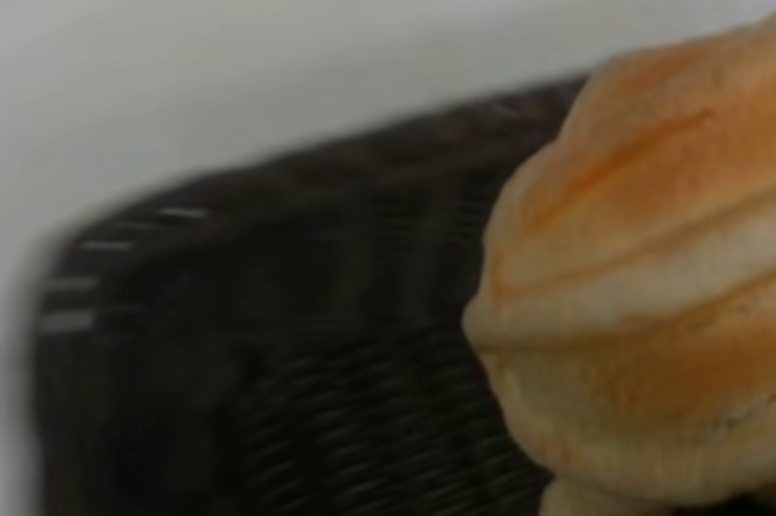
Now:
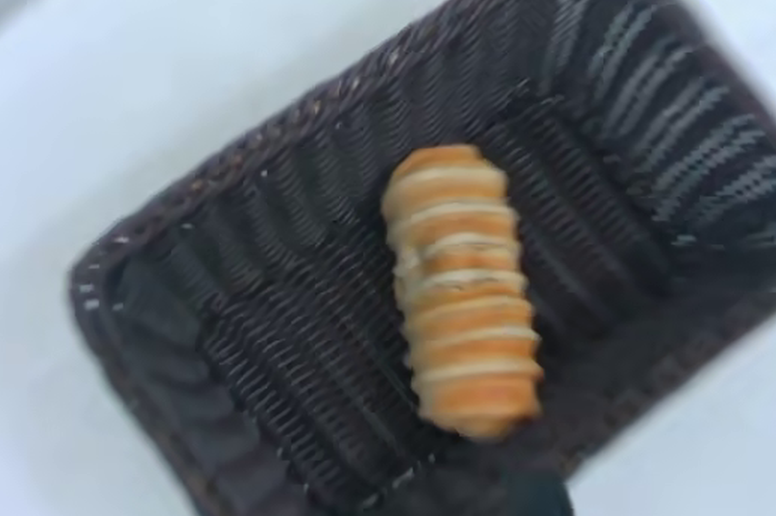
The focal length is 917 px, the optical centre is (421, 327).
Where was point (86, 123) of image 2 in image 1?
[185, 8]
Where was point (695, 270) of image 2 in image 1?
out of view
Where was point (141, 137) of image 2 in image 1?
[260, 57]
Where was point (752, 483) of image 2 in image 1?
out of view
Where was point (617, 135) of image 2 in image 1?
out of view
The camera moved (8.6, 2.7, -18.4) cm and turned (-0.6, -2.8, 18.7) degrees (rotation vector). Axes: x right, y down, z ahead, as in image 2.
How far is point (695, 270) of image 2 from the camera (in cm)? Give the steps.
Same point in image 1: out of view, so can't triangulate
Depth ≈ 53.2 cm
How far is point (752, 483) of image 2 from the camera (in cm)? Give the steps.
Same point in image 1: out of view, so can't triangulate
Depth ≈ 50.9 cm
